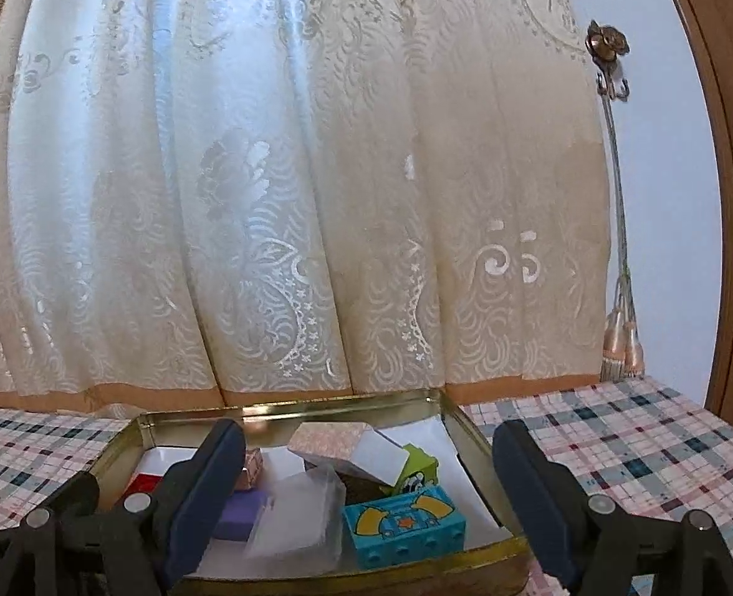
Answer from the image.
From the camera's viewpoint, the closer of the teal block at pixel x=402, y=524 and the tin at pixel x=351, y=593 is the tin.
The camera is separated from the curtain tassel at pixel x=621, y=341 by 424 millimetres.
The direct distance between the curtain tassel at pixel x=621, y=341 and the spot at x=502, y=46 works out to 386 millimetres.
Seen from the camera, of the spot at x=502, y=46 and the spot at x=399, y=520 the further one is the spot at x=502, y=46.
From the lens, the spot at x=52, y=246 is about 362 millimetres away.
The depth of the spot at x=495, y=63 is 310 millimetres.
